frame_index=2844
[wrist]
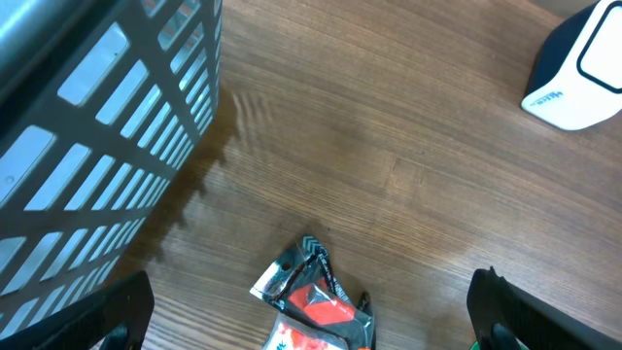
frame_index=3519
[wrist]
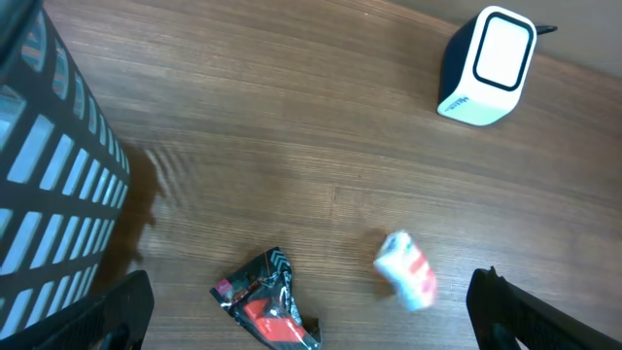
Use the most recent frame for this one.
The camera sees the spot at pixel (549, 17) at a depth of 45.1 centimeters.
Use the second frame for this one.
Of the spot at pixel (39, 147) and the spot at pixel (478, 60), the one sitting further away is the spot at pixel (478, 60).
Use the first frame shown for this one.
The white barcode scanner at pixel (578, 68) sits 34.3 centimeters from the camera.
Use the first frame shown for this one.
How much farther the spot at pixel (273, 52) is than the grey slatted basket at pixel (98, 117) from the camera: 24.4 centimeters.
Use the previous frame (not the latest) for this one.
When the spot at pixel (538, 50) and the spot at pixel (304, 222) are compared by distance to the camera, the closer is the spot at pixel (304, 222).
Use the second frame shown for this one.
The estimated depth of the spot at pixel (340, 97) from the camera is 39.9 centimeters.
